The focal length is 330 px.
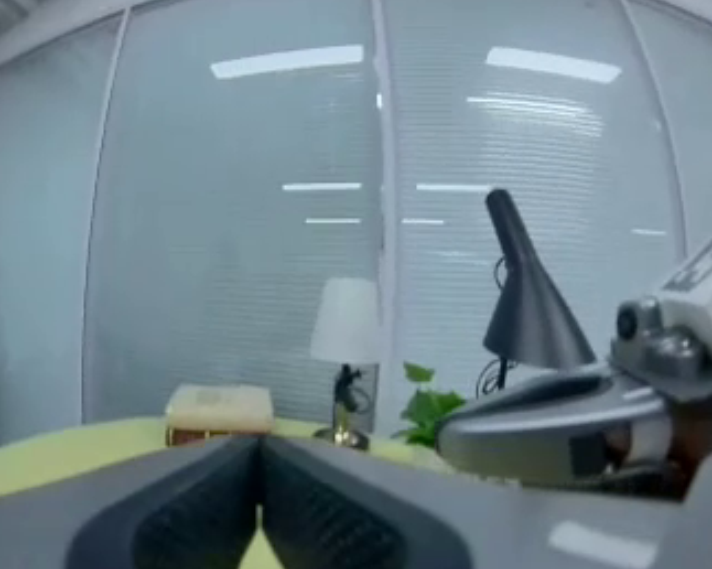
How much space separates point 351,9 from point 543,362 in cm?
128.8

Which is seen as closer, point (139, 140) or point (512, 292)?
point (512, 292)

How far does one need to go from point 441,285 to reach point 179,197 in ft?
2.956

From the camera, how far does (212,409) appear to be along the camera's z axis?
24.66 inches

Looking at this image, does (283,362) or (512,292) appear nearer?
(512,292)

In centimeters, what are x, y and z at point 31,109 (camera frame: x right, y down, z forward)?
(-155.0, -90.6, 99.8)

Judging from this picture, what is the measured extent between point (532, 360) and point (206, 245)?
37.19 inches

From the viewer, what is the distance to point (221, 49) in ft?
3.351

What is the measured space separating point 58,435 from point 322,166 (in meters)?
1.029

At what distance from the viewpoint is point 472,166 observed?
3.397 ft

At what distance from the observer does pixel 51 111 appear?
99.8cm

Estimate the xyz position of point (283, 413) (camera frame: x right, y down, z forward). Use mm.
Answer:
(-207, 400, 975)

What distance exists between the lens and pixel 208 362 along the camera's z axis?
979 millimetres

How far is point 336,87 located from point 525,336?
3.222ft

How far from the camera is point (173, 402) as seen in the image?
0.618 meters

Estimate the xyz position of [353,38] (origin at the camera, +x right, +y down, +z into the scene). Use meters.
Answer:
(0.043, -0.861, 1.030)

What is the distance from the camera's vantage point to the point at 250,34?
3.364 feet

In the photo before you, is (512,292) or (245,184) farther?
(245,184)

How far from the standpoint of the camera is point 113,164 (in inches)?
39.23

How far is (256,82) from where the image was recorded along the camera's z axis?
1.018 meters

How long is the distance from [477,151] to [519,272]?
0.725 metres
